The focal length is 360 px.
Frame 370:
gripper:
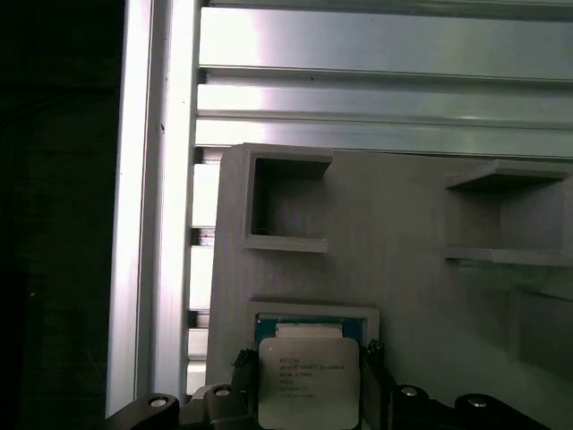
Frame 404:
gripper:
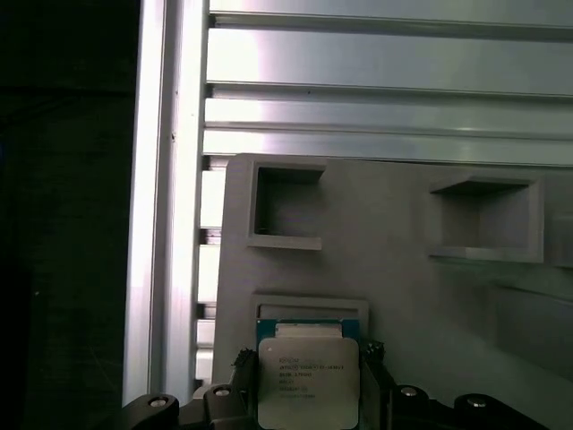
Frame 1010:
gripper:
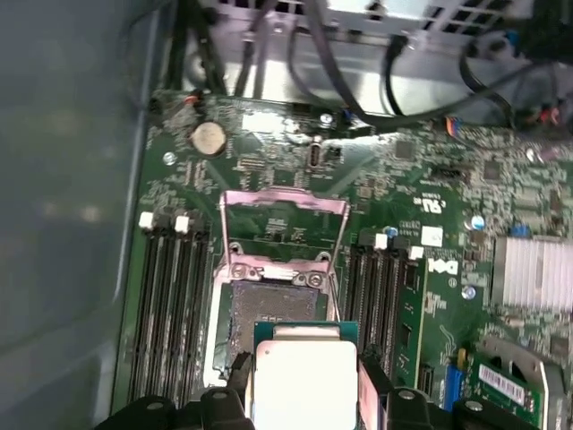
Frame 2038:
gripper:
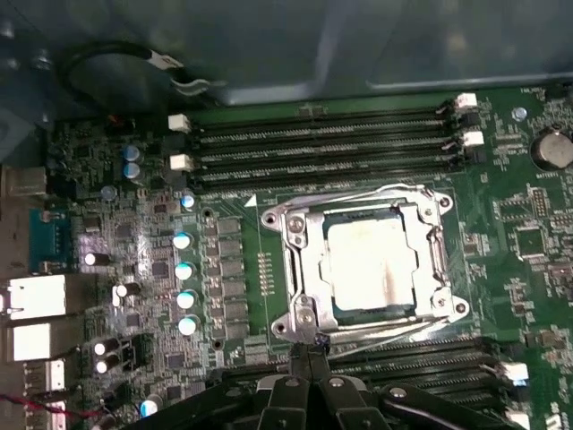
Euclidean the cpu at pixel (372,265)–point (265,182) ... 0.070 m
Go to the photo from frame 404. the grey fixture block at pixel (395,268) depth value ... 0.185 m
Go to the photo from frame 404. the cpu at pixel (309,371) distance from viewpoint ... 0.146 m
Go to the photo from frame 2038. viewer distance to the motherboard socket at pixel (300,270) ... 0.180 m
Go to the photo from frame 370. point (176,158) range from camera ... 0.174 m
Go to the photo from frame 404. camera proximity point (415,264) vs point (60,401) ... point (415,264)
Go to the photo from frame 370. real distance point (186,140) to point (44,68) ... 1.125 m
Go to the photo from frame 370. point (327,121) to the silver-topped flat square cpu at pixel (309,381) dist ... 0.120 m
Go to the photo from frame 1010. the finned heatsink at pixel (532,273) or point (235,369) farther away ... the finned heatsink at pixel (532,273)
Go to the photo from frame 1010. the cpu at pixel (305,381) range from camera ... 0.145 m
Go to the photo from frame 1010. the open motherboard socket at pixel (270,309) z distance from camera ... 0.216 m
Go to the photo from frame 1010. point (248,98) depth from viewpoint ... 0.224 m
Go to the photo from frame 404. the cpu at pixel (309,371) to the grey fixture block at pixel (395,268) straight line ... 0.072 m
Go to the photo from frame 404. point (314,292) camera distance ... 0.184 m
